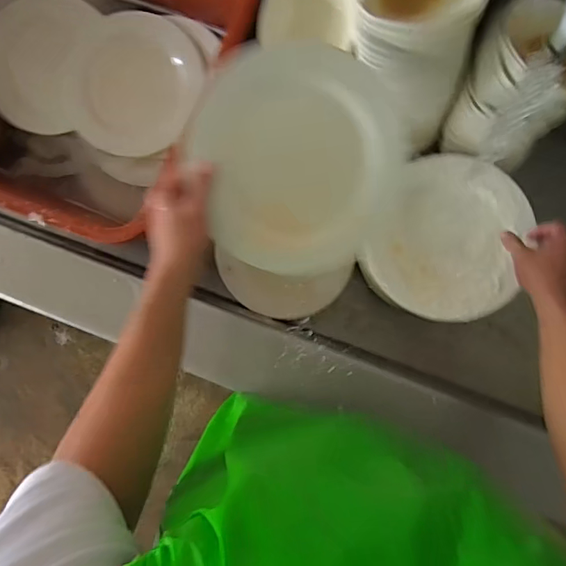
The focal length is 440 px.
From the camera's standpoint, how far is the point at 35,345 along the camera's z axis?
1.451 m

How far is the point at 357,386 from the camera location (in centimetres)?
59.9

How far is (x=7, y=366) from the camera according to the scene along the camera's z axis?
143.7 centimetres

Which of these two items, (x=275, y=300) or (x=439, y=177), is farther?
(x=275, y=300)

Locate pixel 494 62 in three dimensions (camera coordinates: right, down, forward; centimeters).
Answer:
(23.8, -24.9, 49.9)

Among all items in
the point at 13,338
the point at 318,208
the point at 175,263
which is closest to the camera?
the point at 175,263

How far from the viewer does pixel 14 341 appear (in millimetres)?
1427

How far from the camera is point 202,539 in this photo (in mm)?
206

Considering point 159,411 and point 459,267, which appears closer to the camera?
point 159,411

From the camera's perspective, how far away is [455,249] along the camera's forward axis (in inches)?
25.91

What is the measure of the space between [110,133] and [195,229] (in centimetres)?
39.4

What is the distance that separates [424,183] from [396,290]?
163mm

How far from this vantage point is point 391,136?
47.9 cm

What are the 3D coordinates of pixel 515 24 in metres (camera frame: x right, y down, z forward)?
(0.270, -0.300, 0.514)

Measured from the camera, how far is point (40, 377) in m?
1.478

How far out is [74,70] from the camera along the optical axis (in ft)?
2.429

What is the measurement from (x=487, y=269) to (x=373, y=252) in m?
0.166

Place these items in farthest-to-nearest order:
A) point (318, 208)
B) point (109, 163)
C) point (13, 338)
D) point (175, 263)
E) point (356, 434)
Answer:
point (13, 338), point (109, 163), point (318, 208), point (175, 263), point (356, 434)

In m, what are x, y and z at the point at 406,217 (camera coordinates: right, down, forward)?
(0.182, -0.097, 0.655)

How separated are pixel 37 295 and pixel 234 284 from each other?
0.309 metres

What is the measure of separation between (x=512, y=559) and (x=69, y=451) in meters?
0.344

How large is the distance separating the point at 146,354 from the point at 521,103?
0.449 metres

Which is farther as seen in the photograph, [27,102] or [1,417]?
[1,417]
